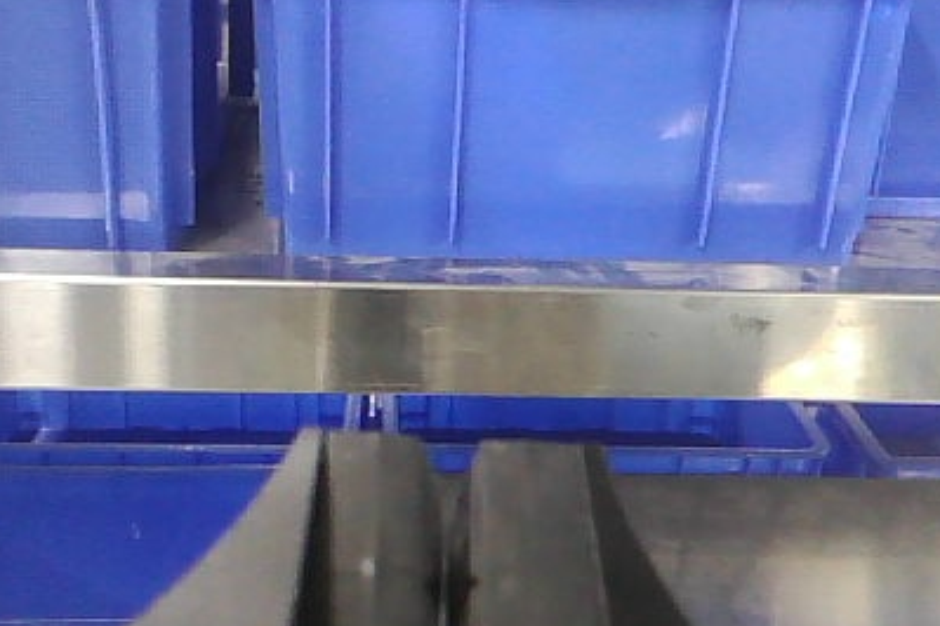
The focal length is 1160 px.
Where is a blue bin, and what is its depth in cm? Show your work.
Location: (488, 90)
Edge pixels: (259, 62), (895, 79)
Span in pixels = sqrt((895 - 259)^2 + (79 - 62)^2) = 636 px
Real span: about 32.4 cm
Distance = focal length * real span / span in pixels = 1160 * 32.4 / 636 = 59.1 cm
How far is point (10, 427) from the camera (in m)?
1.301
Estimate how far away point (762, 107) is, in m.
0.600
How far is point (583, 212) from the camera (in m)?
0.617
